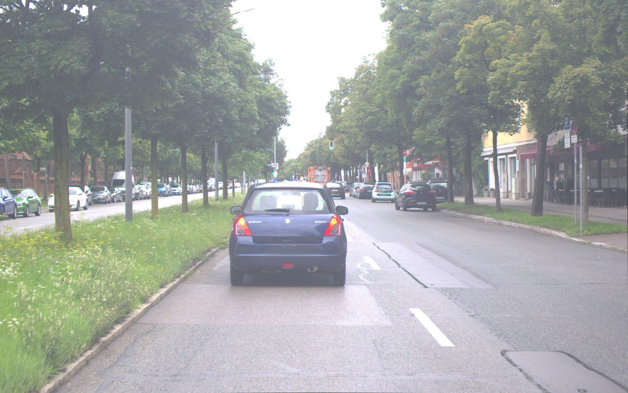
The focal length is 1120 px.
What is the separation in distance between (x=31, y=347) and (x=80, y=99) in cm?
1493

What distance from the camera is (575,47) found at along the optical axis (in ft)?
108

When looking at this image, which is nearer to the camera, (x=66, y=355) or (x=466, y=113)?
(x=66, y=355)

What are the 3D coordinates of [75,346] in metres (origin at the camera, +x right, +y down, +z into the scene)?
(-1.80, 1.16, 8.52)

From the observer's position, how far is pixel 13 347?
24.6 ft

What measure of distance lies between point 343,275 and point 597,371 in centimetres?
630

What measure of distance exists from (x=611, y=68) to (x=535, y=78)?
7.10ft

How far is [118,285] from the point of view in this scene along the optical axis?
11.2m

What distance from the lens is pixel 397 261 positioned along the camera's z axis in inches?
812

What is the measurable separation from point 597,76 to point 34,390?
997 inches

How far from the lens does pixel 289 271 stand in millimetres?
15045

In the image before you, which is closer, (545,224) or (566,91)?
(566,91)

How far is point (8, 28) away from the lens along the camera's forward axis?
761 inches

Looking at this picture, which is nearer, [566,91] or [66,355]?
[66,355]

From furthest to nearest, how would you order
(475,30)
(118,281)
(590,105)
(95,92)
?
(475,30), (590,105), (95,92), (118,281)

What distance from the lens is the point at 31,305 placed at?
9.40m

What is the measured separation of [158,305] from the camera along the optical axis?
1278cm

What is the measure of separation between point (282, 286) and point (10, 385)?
8.57 m

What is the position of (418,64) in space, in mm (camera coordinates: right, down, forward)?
(4984, -5945, 52305)

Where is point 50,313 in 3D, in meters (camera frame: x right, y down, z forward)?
(-2.05, 0.94, 8.78)

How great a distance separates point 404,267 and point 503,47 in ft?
75.5

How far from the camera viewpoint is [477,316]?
501 inches

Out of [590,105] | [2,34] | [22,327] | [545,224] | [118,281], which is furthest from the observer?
[545,224]
